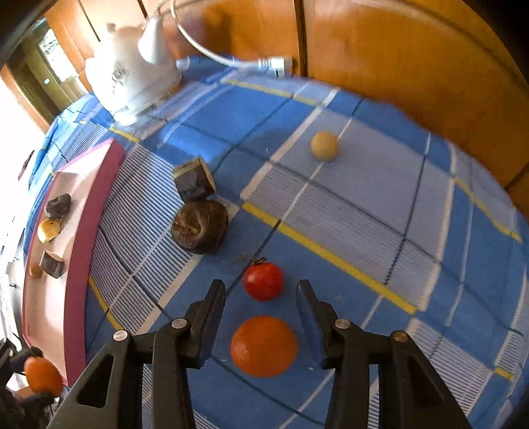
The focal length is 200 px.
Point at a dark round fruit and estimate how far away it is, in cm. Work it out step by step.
Pixel: (199, 228)
Edge pixels: (190, 251), (210, 200)
Apparent span = sqrt((210 - 190)**2 + (251 - 200)**2) = 55 px
Actual span ~ 4.0 cm
Distance = focal length * actual span / apparent span = 200 * 4.0 / 55 = 14.5 cm
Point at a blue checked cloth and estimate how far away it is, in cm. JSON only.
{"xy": [401, 233], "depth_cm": 13.7}
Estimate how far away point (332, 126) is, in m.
0.186
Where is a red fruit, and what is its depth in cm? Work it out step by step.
Pixel: (263, 279)
Edge pixels: (247, 269), (280, 292)
Apparent span = sqrt((280 - 247)**2 + (292 - 269)**2) = 40 px
Actual span ~ 2.6 cm
Distance = focal length * actual span / apparent span = 200 * 2.6 / 40 = 13.0 cm
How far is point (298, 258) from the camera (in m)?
0.143
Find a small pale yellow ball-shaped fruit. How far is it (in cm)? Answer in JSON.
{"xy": [324, 145], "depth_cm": 15.9}
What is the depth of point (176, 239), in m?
0.143
